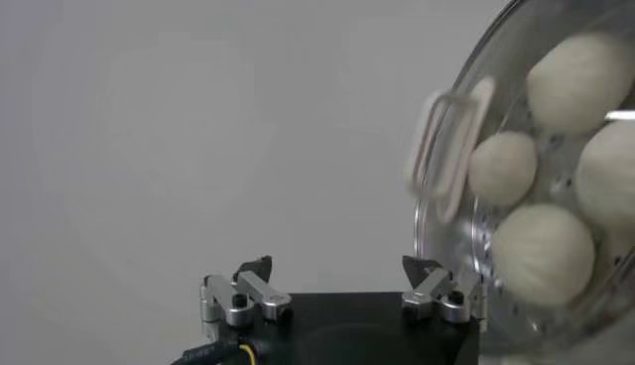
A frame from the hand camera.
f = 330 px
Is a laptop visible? No.
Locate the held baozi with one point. I can't find the held baozi in this picture.
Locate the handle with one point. (x=446, y=150)
